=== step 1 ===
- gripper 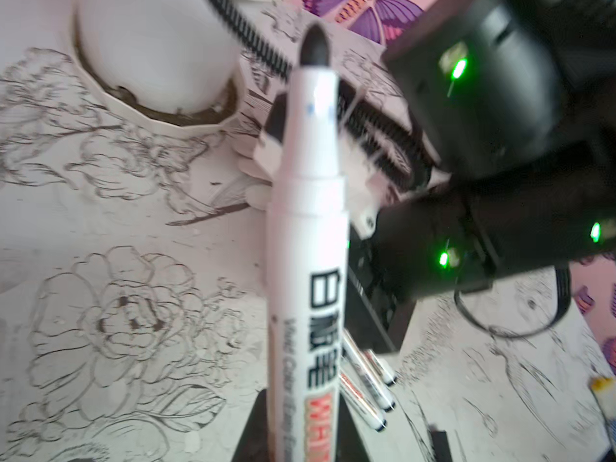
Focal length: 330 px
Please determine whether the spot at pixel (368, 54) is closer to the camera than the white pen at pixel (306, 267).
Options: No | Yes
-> No
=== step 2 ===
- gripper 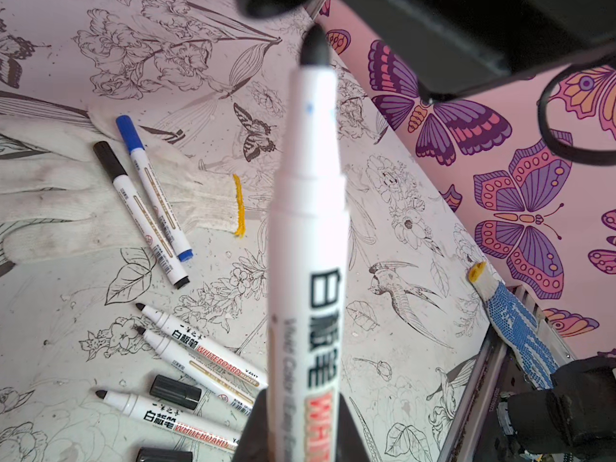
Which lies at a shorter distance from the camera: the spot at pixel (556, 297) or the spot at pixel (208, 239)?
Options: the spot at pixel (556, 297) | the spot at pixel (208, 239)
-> the spot at pixel (208, 239)
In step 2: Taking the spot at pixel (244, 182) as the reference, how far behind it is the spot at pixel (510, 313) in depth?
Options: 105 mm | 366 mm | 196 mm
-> 196 mm
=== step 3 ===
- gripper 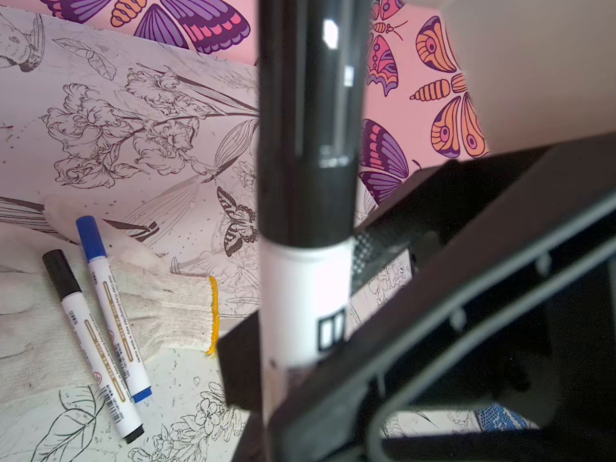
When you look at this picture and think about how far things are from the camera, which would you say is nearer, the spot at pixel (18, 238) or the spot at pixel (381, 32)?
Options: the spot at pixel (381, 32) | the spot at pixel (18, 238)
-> the spot at pixel (18, 238)
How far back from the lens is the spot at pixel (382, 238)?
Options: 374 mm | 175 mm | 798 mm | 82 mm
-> 82 mm
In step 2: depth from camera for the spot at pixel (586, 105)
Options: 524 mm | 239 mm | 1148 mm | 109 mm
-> 524 mm
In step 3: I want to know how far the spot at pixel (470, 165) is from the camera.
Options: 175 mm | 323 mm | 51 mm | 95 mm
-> 95 mm
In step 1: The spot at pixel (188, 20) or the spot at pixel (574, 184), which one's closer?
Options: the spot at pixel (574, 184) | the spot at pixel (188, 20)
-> the spot at pixel (574, 184)
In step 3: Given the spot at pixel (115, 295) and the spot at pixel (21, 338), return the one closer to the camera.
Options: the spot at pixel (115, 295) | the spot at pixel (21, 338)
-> the spot at pixel (21, 338)
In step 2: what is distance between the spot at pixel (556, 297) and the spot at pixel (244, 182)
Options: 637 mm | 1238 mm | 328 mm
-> 637 mm
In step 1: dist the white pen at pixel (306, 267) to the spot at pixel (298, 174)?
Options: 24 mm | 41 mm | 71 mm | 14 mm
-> 14 mm
